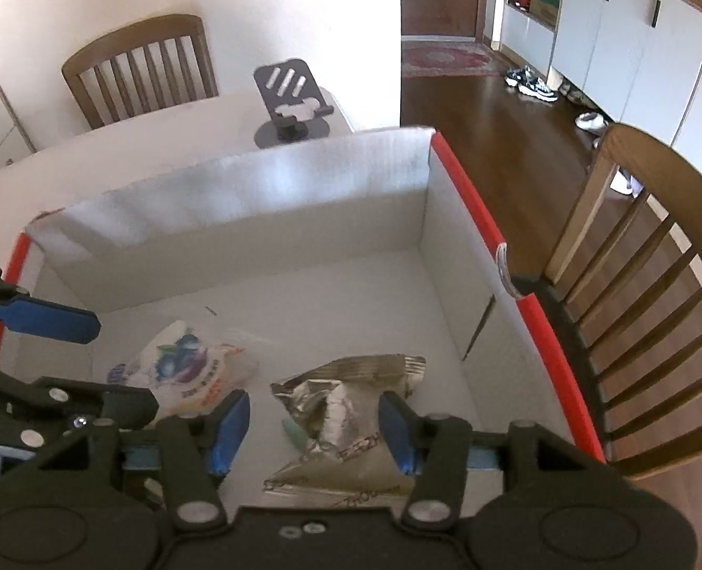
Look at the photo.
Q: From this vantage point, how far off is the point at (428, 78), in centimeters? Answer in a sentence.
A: From the viewpoint of this photo, the point at (428, 78) is 202.4 cm away.
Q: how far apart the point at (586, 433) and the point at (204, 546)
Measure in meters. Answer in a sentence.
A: The 3D distance between the point at (586, 433) and the point at (204, 546) comes to 0.133 m.
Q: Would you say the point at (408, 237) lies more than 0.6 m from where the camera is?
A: No
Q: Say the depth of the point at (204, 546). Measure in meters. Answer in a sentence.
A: The depth of the point at (204, 546) is 0.045 m.
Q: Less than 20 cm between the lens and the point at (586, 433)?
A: Yes
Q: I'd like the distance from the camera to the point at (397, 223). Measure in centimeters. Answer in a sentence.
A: The distance from the camera to the point at (397, 223) is 27.6 cm.
